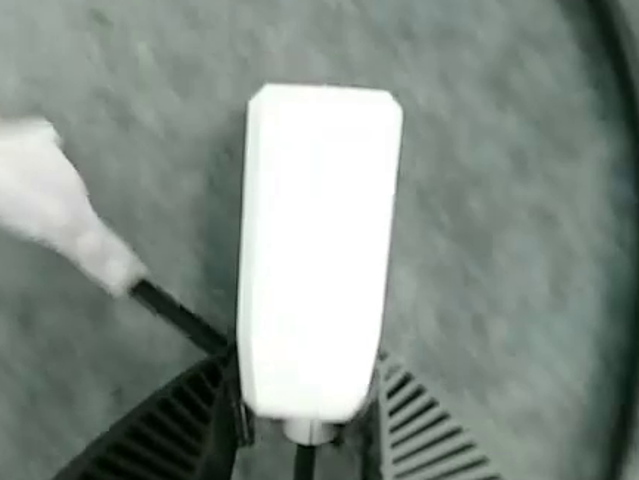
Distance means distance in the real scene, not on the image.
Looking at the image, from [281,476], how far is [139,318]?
0.03 metres

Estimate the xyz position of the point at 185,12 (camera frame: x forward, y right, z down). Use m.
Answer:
(0.080, -0.016, -0.027)

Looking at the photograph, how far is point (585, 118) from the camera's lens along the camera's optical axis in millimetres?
72

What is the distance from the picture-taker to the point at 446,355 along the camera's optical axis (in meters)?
0.08

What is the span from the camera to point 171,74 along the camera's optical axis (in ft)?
0.27

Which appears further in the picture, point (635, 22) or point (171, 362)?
point (171, 362)

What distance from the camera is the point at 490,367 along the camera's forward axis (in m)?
0.08

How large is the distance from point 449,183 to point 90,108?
46 mm

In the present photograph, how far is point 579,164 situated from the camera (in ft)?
0.24

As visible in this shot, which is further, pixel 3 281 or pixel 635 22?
pixel 3 281

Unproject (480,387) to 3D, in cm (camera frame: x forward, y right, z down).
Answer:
(8.1, 1.9, 1.8)

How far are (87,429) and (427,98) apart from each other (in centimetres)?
6.6

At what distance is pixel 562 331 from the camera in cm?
7.7

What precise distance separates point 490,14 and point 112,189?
0.05 metres

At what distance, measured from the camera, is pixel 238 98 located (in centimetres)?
8.0

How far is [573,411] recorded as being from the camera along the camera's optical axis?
7.9 cm

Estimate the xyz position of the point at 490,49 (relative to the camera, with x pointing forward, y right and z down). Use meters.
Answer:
(0.073, 0.018, -0.020)

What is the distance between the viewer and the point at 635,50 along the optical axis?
7.0cm
